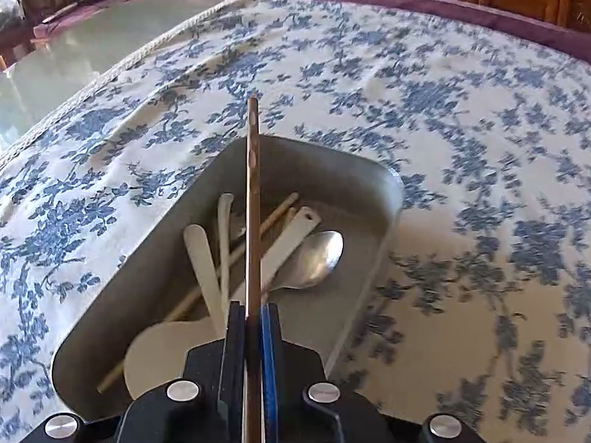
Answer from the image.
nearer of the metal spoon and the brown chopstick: The brown chopstick
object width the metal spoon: 0.025 metres
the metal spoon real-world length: 0.045 metres
